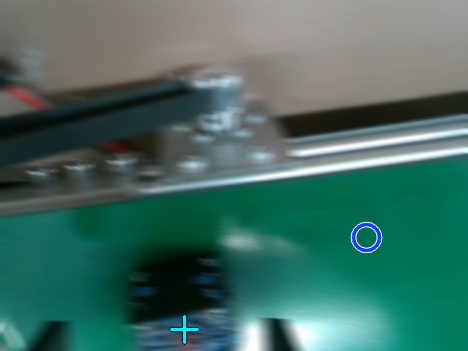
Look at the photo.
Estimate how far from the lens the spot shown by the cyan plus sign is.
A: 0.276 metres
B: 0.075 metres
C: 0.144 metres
C
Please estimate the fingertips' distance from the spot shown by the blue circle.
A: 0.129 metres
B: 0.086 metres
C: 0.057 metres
B
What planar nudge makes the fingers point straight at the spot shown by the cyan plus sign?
Right: 0.007 metres, up: 0.012 metres.
